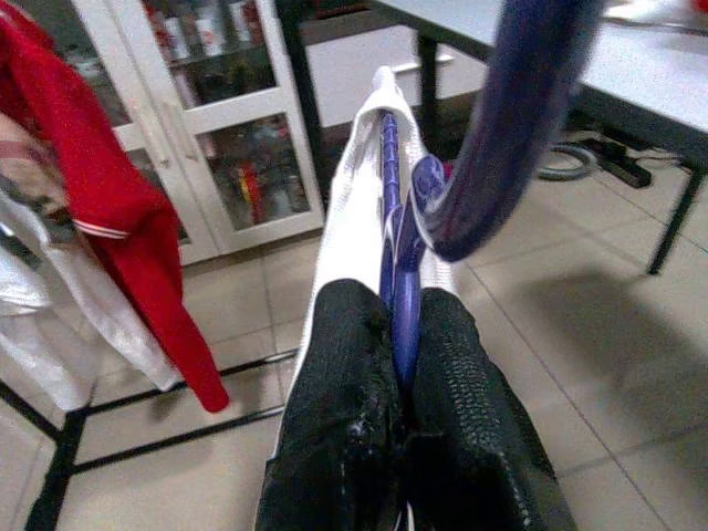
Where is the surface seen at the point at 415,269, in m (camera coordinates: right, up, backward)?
(0.011, -0.001, -0.081)

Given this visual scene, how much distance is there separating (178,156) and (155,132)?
2.96 inches

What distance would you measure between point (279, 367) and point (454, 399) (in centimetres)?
99.7

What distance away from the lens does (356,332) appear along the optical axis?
0.069 meters

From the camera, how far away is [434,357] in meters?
0.068

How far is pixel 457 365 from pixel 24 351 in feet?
2.491

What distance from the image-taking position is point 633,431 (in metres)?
0.794

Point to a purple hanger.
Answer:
[401, 233]

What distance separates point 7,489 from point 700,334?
1.421 meters

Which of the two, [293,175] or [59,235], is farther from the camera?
[293,175]

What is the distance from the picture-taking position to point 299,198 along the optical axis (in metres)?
1.233

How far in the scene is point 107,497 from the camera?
2.790ft

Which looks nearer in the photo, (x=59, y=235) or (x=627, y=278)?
(x=59, y=235)

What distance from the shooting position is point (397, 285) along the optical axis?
80 millimetres

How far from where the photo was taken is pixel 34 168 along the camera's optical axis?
45.1 centimetres

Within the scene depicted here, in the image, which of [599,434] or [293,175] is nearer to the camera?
[599,434]

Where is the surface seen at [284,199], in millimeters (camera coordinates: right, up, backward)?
(-194, 174, -1230)

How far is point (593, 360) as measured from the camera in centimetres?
89.2
